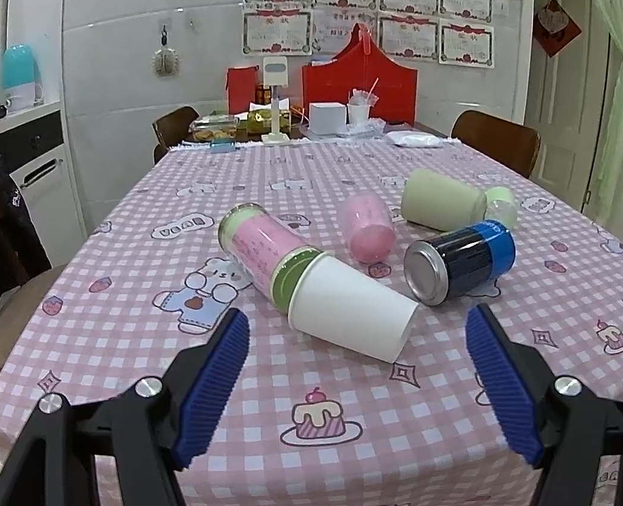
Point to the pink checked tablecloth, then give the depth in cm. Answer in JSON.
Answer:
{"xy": [328, 414], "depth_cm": 24.8}

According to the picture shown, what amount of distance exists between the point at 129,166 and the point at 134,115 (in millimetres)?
227

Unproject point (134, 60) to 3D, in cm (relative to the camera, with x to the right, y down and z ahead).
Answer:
(-75.3, -75.6, 123.5)

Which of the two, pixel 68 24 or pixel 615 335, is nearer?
pixel 615 335

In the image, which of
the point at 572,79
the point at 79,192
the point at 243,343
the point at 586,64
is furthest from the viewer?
the point at 572,79

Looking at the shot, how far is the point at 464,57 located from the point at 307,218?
1329 millimetres

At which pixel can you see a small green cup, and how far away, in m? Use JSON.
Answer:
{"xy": [501, 202], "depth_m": 0.466}

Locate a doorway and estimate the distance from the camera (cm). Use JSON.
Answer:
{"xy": [574, 85], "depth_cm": 177.5}

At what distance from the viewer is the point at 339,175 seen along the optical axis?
0.718 m

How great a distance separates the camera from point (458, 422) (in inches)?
9.07

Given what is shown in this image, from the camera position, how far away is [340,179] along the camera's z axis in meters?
0.692

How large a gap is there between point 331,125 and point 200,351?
3.431 feet

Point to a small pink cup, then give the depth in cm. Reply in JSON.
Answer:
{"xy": [368, 227], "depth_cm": 40.2}

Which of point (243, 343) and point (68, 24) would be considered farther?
point (68, 24)

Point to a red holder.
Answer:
(358, 91)

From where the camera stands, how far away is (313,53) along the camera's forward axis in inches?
51.72

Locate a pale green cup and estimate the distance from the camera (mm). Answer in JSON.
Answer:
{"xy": [442, 198], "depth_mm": 458}

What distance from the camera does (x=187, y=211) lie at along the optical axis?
0.559 metres

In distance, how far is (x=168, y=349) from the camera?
0.302 meters

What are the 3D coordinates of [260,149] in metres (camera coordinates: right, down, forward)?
(-0.134, -0.259, 0.908)

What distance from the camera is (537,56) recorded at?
1916 mm

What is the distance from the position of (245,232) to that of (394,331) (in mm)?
182

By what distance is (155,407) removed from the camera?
75mm
